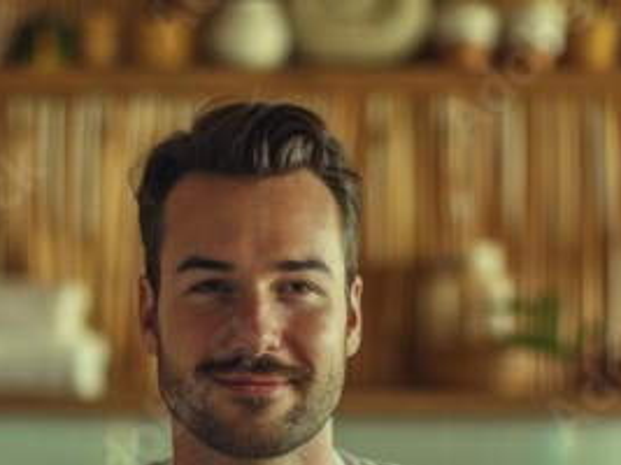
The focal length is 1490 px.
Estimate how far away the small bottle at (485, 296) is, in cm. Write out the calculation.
Edges: (488, 239), (488, 340)
Physical size ≈ 19.4 cm
Size in pixels = 340 - 239 = 101 px
Distance from the camera = focal length × physical size / size in pixels = 1490 × 19.4 / 101 = 286.2 cm
